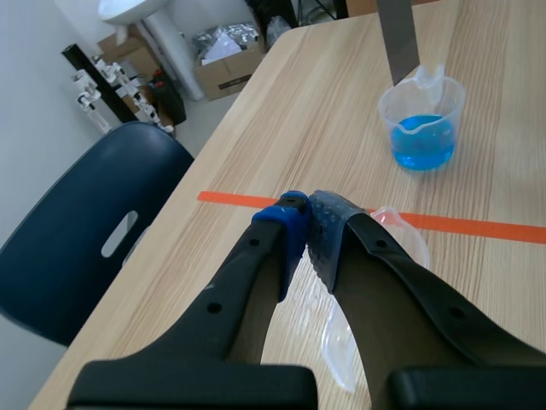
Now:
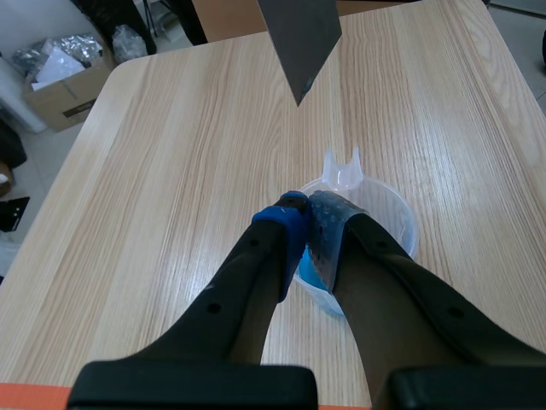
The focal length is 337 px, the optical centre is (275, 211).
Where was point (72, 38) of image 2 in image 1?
[236, 26]
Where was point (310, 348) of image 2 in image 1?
[386, 186]
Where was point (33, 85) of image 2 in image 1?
[202, 61]
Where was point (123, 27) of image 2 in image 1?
[277, 18]
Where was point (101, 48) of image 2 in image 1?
[257, 34]
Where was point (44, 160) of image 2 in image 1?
[198, 121]
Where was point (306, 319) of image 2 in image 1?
[387, 173]
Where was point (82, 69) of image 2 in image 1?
[239, 51]
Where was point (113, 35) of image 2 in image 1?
[269, 24]
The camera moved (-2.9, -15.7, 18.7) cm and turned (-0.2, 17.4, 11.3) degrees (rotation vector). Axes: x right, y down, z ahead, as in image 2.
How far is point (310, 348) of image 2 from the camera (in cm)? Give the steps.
Same point in image 1: (386, 186)
Lens distortion: small
Without the rotation = (386, 186) rotated by (0.2, -17.4, -11.3) degrees = (274, 176)
Parallax in y = 176 − 348 = -172 px
Pixels from centre = 176 − 211 = -35 px
Depth = (focal length × move down − pixels from centre × move ahead) ÷ parallax = (337 × (-15.7) − (-35) × 18.7) ÷ (-172) = (-5290.9 − (-654.5)) ÷ (-172) = -4636.4 ÷ (-172) = 27.0 cm
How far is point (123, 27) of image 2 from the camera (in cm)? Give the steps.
Same point in image 1: (277, 18)
Lens distortion: small
Without the rotation = (277, 18) rotated by (0.2, -17.4, -11.3) degrees = (130, 18)
Parallax in y = 18 − 27 = -9 px, too small to triangulate
Depth ≈ 183.8 cm
